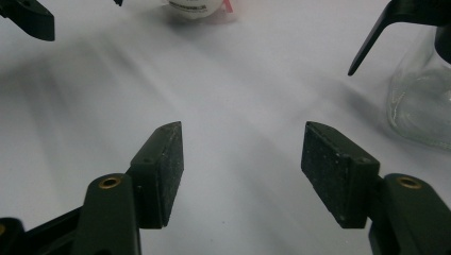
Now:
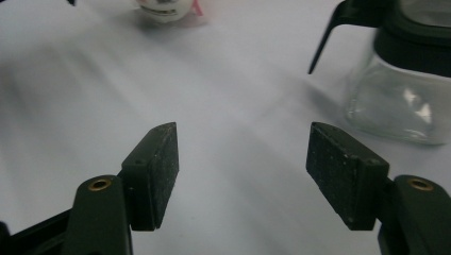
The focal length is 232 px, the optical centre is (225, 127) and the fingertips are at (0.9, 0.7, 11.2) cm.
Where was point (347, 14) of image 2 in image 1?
[403, 11]
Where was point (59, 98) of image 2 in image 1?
[92, 91]
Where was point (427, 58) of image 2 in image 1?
out of view
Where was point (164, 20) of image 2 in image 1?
[193, 17]
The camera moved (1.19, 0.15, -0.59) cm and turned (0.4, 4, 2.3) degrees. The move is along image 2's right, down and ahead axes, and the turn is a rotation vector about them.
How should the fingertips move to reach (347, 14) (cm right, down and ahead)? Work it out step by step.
Match in image 1: (403, 11)
Lens distortion: small
Corrected for the turn = (403, 11) rotated by (-0.4, -4, -2.3) degrees = (374, 12)
Parallax in x = 374 − 347 = 27 px
Pixels from centre = 374 − 225 = 149 px
Depth = (focal length × move right − pixels from centre × move ahead) / parallax = (232 × 1.19 − 149 × (-0.59)) / 27 = (276.08 − (-87.91)) / 27 = 363.99 / 27 = 13.5 cm
Right of the camera ≈ 7.2 cm
Down from the camera ≈ -6.7 cm
Offset = (right, down, depth) − fingertips = (7.2, -6.7, 13.5) − (0.9, 0.7, 11.2) = (6.3, -7.4, 2.3) cm
Between the fingers? no
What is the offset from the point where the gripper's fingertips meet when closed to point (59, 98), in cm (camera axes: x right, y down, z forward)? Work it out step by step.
Match in image 1: (92, 91)
Lens distortion: small
Corrected for the turn = (92, 91) rotated by (-0.4, -4, -2.3) degrees = (68, 97)
Parallax in x = 68 − 59 = 9 px, too small to triangulate
Depth ≈ 24.7 cm
Right of the camera ≈ -17.9 cm
Down from the camera ≈ -3.1 cm
Offset = (right, down, depth) − fingertips = (-17.9, -3.1, 24.7) − (0.9, 0.7, 11.2) = (-18.8, -3.8, 13.5) cm
Between the fingers? no
